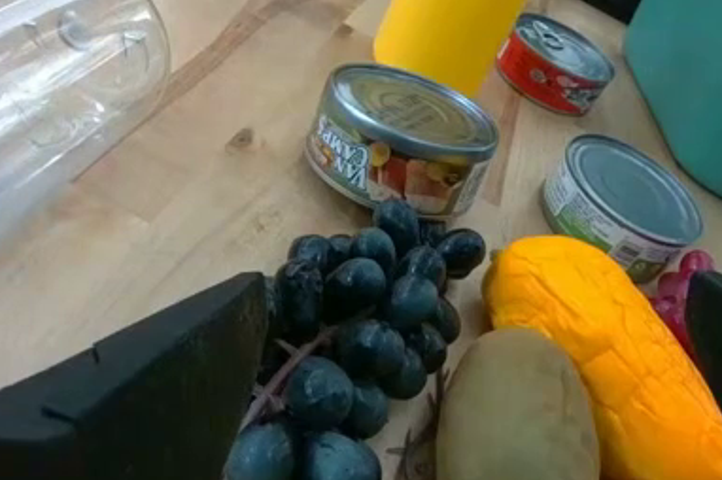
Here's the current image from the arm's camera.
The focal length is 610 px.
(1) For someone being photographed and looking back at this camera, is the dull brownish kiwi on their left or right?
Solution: Left
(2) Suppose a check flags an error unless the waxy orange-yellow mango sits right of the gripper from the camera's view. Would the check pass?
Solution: Yes
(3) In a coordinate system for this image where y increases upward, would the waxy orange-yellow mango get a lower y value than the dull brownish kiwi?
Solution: No
